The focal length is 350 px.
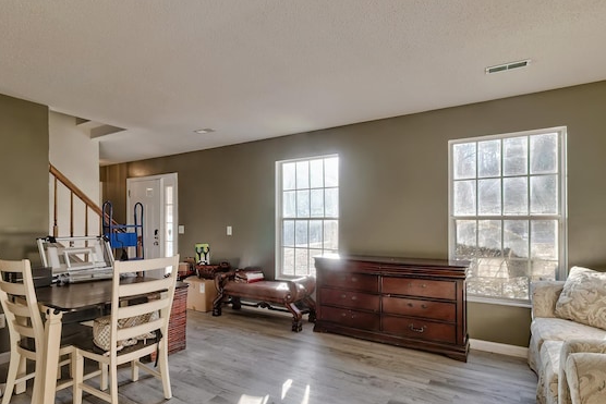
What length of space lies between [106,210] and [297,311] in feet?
15.7

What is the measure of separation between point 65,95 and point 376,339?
3.70 m

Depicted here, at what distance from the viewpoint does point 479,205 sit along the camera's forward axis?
355 cm

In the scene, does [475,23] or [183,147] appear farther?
[183,147]

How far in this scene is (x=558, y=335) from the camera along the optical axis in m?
2.36

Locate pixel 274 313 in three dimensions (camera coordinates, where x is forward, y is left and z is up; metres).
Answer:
(4.68, 0.39, -1.49)

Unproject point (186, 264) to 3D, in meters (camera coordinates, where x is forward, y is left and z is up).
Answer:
(5.30, 1.77, -0.95)

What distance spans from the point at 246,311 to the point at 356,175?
93.6 inches

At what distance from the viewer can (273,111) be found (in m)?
3.68

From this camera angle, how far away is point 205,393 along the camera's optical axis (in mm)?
2480

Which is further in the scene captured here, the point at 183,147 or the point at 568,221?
the point at 183,147

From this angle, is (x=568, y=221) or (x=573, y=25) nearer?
(x=573, y=25)

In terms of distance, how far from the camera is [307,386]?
262 centimetres

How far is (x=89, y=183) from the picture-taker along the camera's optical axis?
15.3ft

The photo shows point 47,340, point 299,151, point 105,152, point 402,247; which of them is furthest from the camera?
point 105,152

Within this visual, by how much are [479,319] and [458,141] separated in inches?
69.5

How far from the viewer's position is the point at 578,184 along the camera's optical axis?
309cm

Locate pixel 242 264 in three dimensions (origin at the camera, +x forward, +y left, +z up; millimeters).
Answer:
(5098, 886, -909)

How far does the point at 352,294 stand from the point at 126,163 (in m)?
5.09

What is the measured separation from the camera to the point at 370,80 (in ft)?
9.53

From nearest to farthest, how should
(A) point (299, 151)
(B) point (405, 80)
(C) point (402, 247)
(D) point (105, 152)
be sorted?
(B) point (405, 80) → (C) point (402, 247) → (A) point (299, 151) → (D) point (105, 152)

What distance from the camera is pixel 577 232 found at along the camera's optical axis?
10.1 ft

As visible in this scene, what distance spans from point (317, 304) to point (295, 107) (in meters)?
2.13
